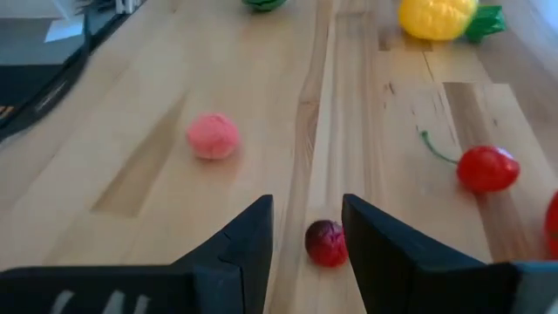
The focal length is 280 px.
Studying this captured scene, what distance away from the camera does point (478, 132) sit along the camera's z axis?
6.92 inches

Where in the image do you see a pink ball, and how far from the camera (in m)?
(213, 136), 0.161 m

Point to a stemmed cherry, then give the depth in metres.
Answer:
(486, 167), 0.137 metres

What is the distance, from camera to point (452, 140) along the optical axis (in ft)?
0.568

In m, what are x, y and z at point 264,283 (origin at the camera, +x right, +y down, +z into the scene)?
(-0.005, 0.038, 0.084)

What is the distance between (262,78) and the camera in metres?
0.228

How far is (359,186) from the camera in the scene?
0.159m

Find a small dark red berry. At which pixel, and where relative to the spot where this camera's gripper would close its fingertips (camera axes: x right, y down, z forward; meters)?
(326, 242), offset (0.009, 0.020, 0.016)

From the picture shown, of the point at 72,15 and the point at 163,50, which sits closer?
the point at 163,50

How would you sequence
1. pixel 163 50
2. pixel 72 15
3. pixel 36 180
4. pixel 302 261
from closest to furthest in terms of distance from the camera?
pixel 302 261 < pixel 36 180 < pixel 163 50 < pixel 72 15

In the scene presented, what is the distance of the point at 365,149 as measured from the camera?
0.572ft

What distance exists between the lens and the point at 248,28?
28.0 centimetres

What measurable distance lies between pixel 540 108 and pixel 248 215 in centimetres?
21.0

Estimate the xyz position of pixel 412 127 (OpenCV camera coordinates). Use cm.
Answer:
(8.4, -1.9, 18.2)

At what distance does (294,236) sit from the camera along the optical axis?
0.144m

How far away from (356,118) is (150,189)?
139 mm

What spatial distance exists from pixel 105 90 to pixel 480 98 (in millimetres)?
291

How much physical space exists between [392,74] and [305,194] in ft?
0.413

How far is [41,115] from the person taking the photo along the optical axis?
22.0 cm

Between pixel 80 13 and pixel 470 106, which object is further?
pixel 80 13
